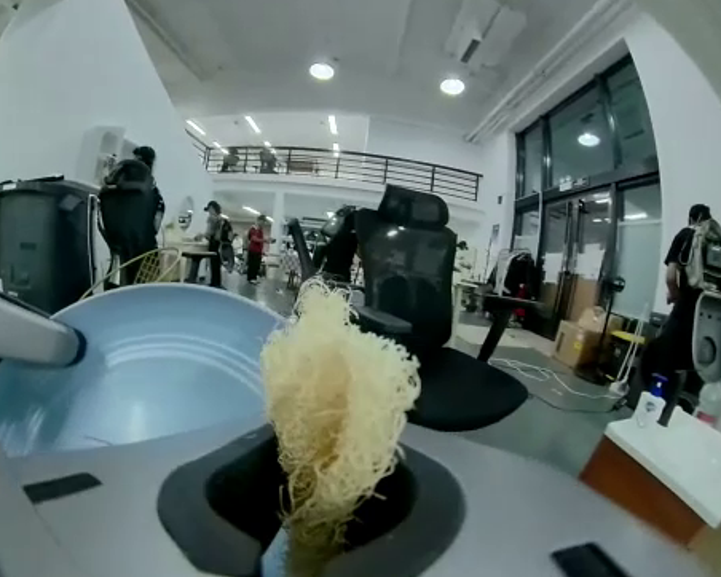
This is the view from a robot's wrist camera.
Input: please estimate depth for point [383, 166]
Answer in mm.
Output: I'd estimate 5627 mm.
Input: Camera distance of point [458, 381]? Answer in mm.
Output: Its depth is about 758 mm.
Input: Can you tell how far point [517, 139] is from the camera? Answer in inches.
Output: 178.7 in, roughly.
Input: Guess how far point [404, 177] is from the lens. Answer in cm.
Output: Depth: 567.5 cm.
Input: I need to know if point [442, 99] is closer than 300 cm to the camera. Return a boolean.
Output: false
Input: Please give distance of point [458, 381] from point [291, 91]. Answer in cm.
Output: It's about 679.4 cm.
